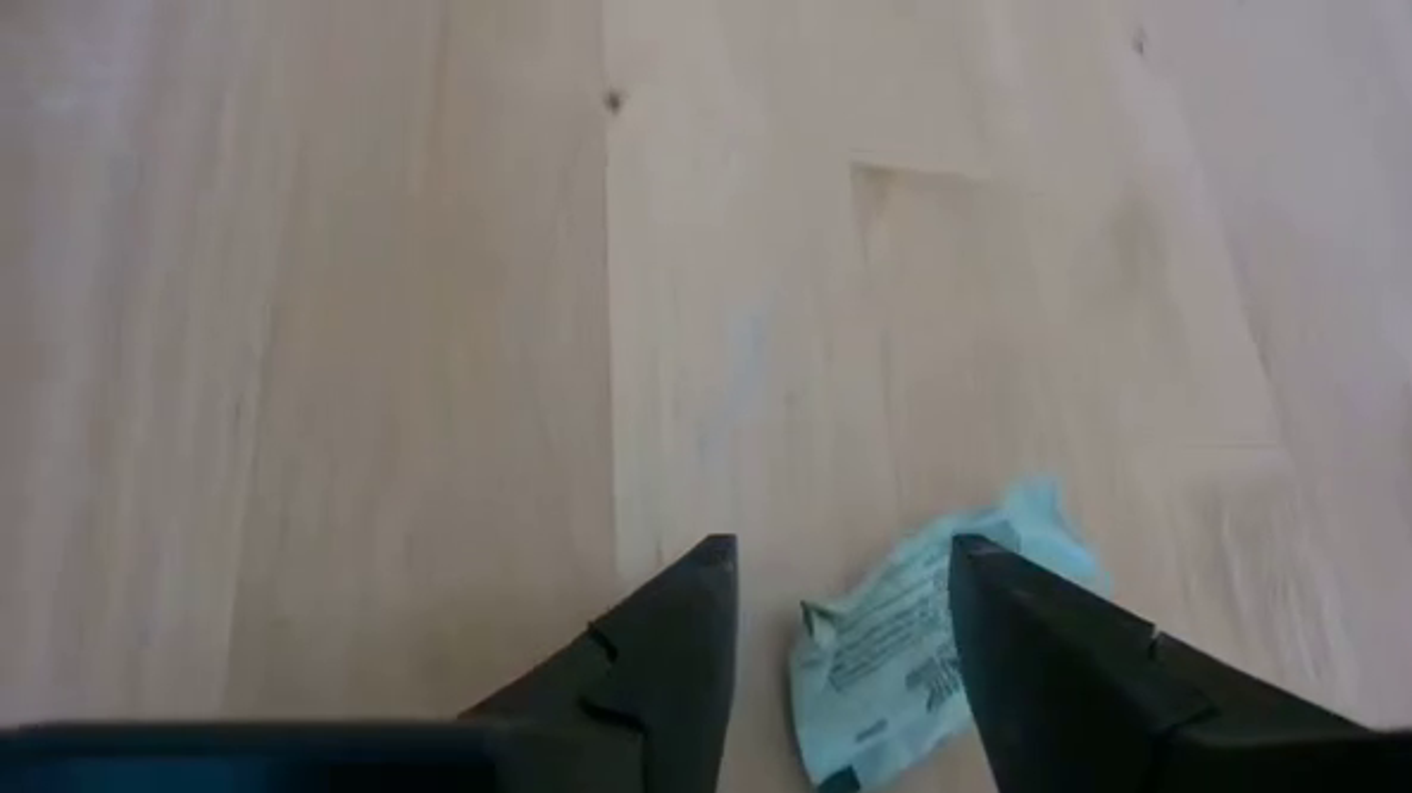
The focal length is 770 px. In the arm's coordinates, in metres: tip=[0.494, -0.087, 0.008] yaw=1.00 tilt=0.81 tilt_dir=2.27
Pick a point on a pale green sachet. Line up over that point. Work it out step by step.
Pale green sachet: pixel (917, 656)
Spot straight below the gripper: (809, 582)
Gap right in the picture ≈ 0.018 m
Gap up in the picture ≈ -0.010 m
Picture right, in the arm's axes = (cos(yaw), sin(yaw)) = (cos(1.00), sin(1.00)) = (0.540, 0.841)
Picture up, in the arm's axes = (-sin(yaw), cos(yaw)) = (-0.841, 0.540)
Move = gap right × picture right + gap up × picture up = 0.018 × (0.540, 0.841) + (-0.010) × (-0.841, 0.540) = (0.018, 0.010) m
Target = tip + move = (0.494, -0.087) + (0.018, 0.010) = (0.512, -0.077) m
Distance to move = √(0.018² + 0.010²) = 0.021 m
Already lined up (within 0.02 m)? 0.021 ≥ 0.02, so no
